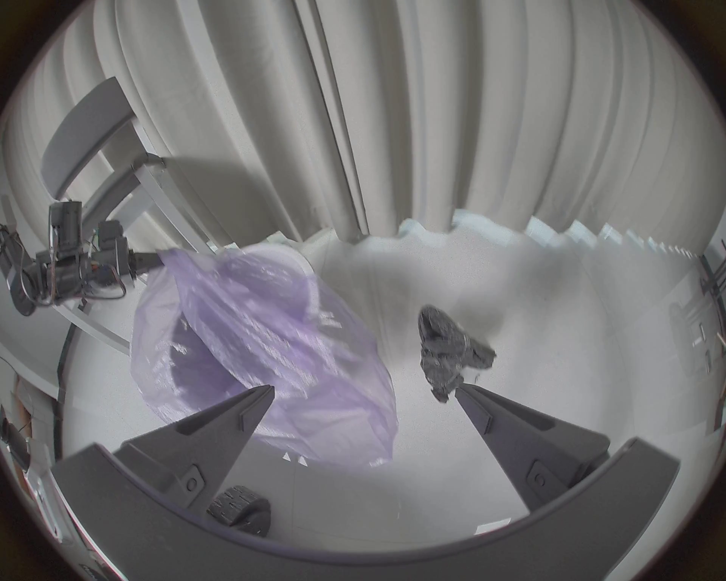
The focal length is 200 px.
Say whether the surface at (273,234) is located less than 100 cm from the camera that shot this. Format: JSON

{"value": true}

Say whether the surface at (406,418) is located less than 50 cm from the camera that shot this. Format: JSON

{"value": true}

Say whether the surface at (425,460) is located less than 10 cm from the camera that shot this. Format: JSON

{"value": false}

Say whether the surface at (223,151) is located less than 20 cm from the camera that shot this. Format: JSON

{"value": false}

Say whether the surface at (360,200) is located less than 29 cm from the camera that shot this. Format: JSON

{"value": false}

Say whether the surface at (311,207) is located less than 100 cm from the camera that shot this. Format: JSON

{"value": true}

